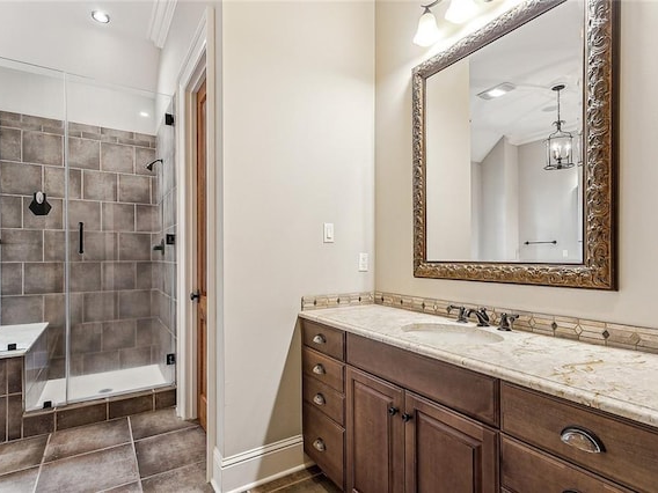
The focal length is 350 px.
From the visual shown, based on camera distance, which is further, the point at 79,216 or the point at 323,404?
the point at 79,216

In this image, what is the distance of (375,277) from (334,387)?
771 millimetres

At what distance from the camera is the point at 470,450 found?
1.04 meters

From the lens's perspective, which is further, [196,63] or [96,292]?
[96,292]

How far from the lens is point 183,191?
2.41 m

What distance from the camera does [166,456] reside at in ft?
6.42

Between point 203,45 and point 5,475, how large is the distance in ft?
8.37

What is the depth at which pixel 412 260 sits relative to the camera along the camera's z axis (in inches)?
77.0

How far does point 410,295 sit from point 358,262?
1.20 feet

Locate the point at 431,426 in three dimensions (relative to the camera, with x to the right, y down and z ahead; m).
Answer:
(0.34, 0.60, 1.16)

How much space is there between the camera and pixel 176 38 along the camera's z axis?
2.70m

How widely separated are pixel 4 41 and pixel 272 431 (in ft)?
12.1

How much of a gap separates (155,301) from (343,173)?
2.30m

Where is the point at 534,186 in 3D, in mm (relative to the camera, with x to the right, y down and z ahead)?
(853, -248, 1477)

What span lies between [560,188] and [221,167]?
145 cm

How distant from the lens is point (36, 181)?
2824mm

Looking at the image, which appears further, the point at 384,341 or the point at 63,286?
the point at 63,286

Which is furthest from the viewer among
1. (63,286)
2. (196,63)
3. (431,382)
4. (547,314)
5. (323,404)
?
(63,286)

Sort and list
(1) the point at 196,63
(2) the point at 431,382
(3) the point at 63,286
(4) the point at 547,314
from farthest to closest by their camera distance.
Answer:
(3) the point at 63,286 → (1) the point at 196,63 → (4) the point at 547,314 → (2) the point at 431,382

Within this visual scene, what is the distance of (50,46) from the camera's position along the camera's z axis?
2.97 metres

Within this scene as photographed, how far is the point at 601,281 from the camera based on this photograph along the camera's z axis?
1218 mm

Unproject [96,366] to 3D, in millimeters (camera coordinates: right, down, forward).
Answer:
(-2044, 1055, 2988)

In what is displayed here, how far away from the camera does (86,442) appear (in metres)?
2.07
